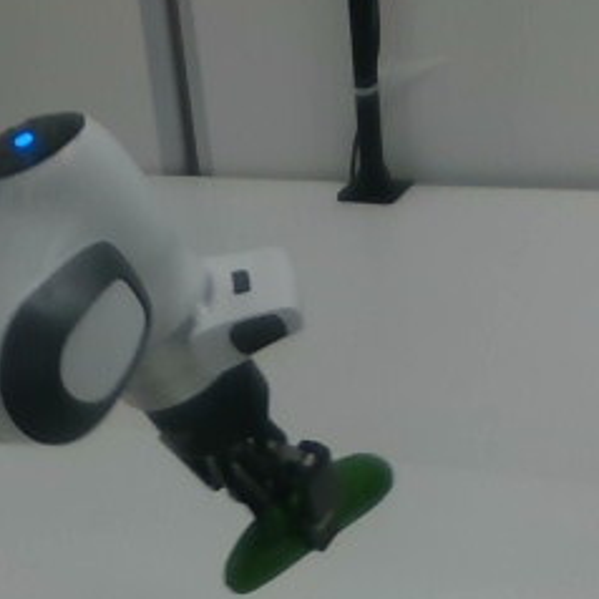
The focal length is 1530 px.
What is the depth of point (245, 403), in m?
0.928
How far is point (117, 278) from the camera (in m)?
0.806
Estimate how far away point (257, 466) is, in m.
0.968
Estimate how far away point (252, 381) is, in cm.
93.3
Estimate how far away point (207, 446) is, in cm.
93.7
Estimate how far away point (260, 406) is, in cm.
93.9
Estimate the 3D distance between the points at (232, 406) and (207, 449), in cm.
3.3
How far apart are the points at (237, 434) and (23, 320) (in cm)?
20.1
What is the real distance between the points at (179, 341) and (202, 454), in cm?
9.4
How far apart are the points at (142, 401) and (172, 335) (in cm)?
5.3
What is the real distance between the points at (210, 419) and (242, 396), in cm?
2.5
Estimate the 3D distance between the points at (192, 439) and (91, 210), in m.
0.179
